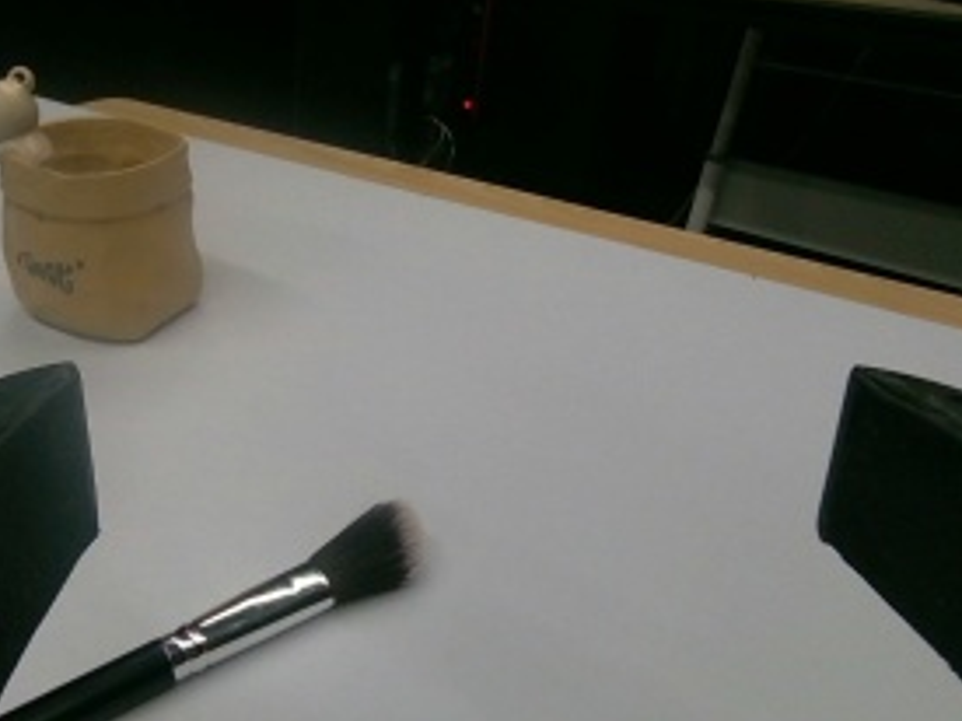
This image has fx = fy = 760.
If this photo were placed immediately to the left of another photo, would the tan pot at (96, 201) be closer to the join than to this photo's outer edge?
no
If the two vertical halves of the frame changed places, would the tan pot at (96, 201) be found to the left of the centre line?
no
